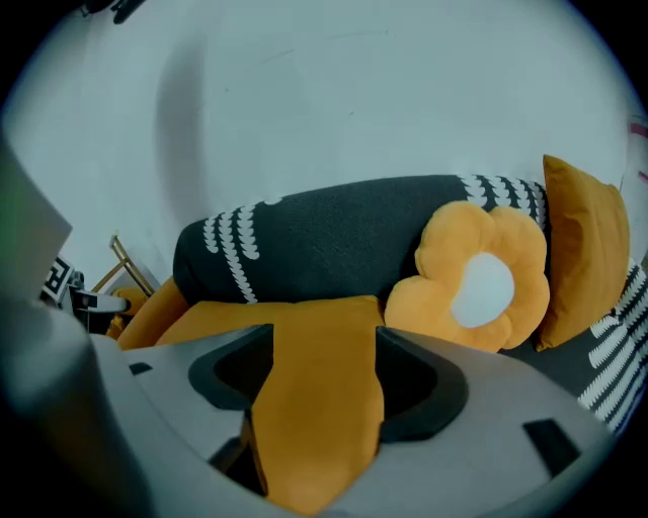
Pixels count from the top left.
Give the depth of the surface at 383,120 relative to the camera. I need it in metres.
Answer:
It's roughly 0.196 m from the lens.
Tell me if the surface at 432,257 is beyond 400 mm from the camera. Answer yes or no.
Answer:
no
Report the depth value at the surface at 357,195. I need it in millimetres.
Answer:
247 mm from the camera.
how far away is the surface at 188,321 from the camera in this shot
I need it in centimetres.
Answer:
26.6 cm, roughly.
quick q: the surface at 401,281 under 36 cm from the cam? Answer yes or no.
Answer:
yes
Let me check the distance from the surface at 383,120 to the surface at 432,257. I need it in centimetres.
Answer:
~23.3 cm
